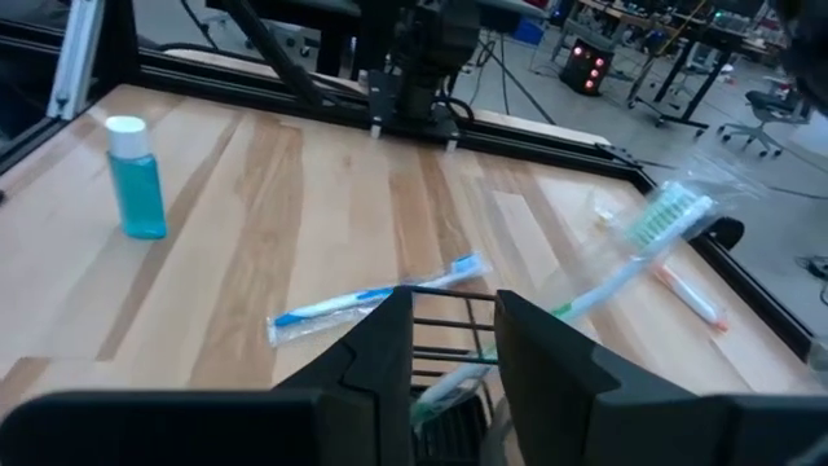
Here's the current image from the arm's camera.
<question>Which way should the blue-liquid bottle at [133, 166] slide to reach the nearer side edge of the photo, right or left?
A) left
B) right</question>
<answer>A)</answer>
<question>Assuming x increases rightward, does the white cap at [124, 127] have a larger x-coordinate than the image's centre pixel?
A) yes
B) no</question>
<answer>B)</answer>
